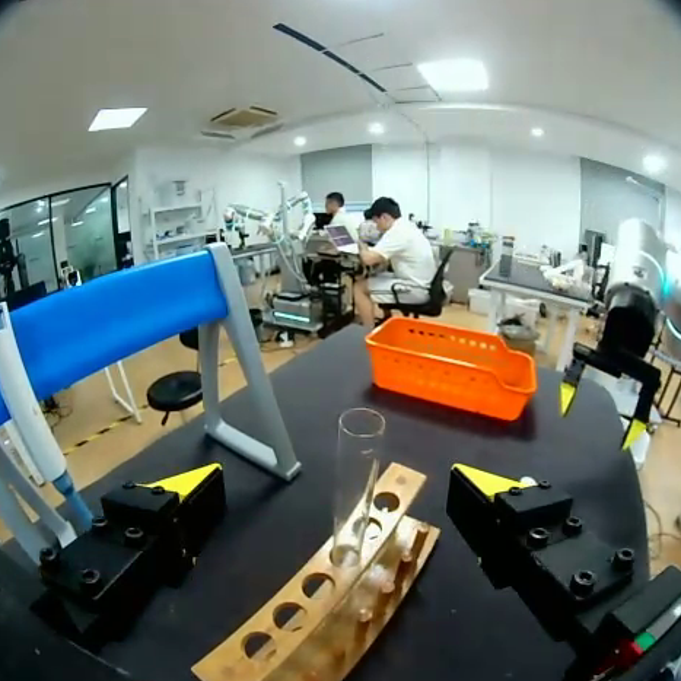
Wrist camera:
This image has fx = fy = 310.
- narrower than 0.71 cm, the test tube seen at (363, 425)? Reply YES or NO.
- NO
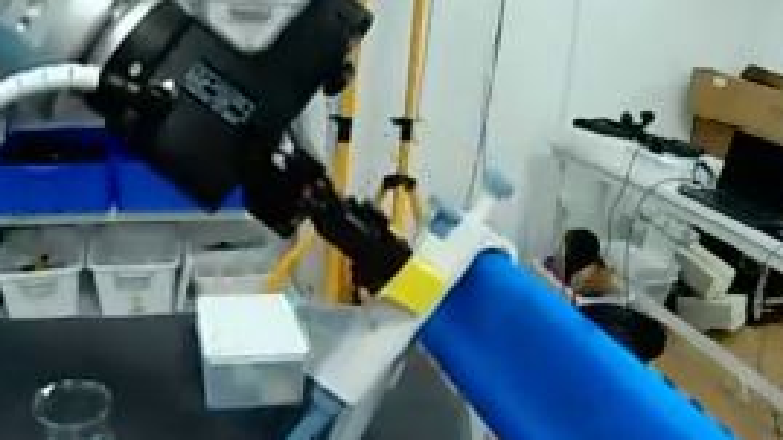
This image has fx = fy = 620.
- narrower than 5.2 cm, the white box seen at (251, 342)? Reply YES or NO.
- NO
